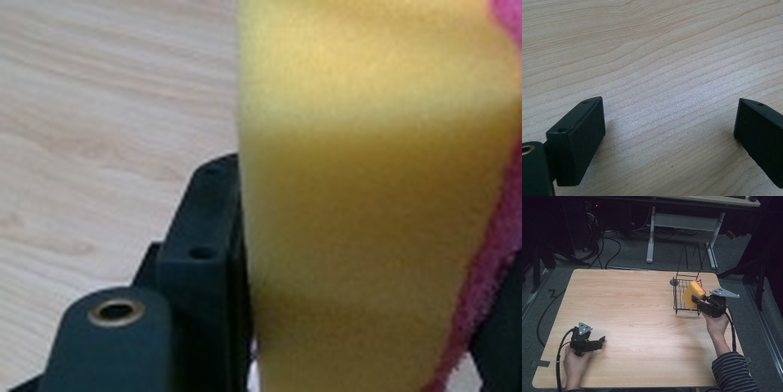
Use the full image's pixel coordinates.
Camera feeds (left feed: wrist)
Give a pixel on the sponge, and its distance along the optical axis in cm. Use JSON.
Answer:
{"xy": [387, 173], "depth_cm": 5.3}

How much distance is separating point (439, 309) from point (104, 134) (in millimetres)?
327

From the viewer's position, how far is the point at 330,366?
81 millimetres

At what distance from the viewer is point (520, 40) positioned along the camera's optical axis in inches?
1.91

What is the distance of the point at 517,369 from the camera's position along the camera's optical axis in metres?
0.077

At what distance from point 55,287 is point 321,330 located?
0.245 metres

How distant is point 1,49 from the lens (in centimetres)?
45.7

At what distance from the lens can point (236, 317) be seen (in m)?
0.079

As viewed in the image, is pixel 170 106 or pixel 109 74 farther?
pixel 109 74

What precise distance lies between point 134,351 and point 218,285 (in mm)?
13

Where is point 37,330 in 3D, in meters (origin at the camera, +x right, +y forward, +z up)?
(-0.093, 0.283, -0.057)

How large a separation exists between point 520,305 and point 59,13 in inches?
18.49

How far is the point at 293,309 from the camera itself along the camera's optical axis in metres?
0.072

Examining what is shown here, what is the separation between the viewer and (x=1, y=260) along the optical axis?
31.5 centimetres

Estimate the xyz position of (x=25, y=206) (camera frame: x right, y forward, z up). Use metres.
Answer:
(-0.119, 0.340, -0.005)

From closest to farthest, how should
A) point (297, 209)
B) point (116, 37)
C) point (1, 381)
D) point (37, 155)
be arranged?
point (297, 209), point (1, 381), point (37, 155), point (116, 37)

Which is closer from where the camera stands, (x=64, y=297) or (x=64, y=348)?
(x=64, y=348)

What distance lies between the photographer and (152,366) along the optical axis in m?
0.063
